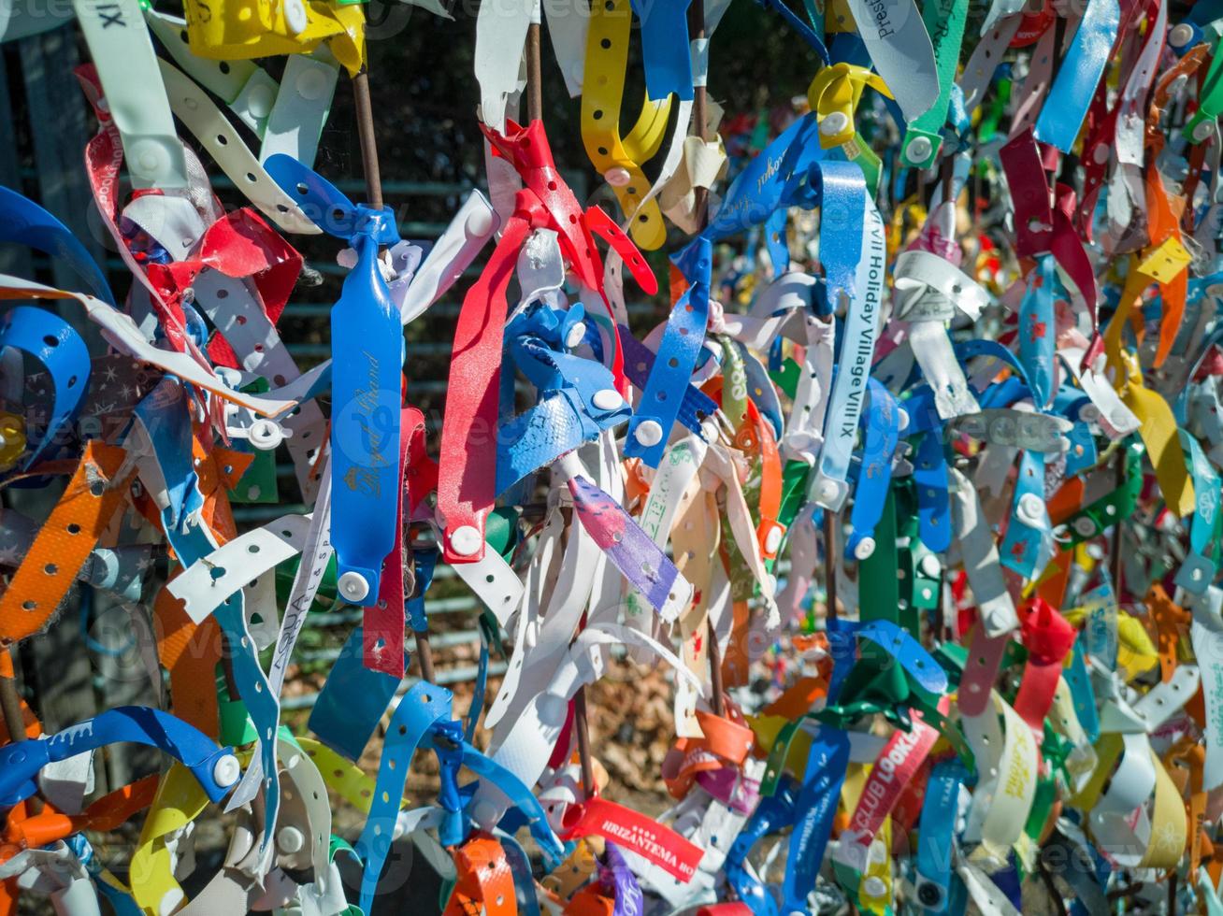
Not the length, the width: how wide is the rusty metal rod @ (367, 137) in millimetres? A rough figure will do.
Approx. 6 millimetres
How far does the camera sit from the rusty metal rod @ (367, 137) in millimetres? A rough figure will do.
Approx. 575 millimetres
